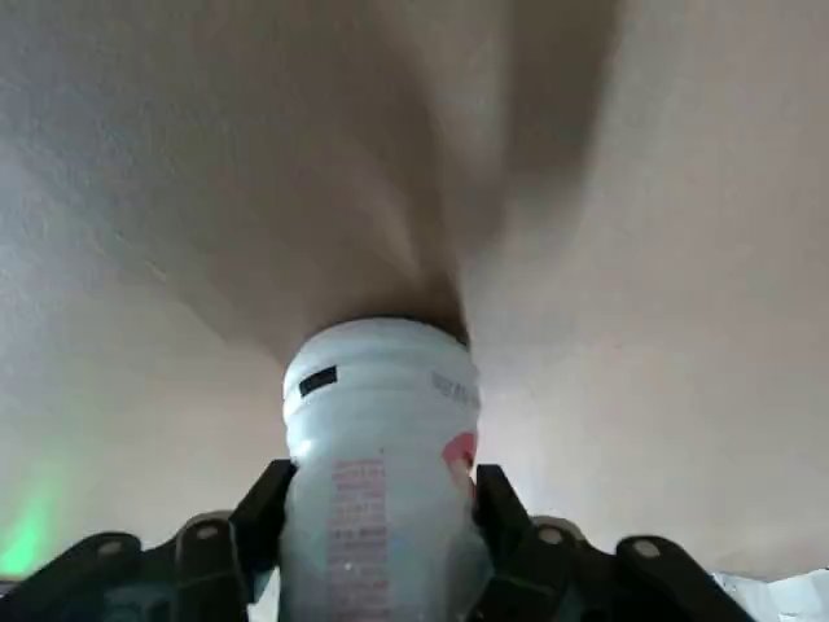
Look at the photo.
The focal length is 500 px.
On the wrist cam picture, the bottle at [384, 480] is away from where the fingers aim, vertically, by 0.7 inches up.
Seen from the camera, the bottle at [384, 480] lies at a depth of 4.5 inches.
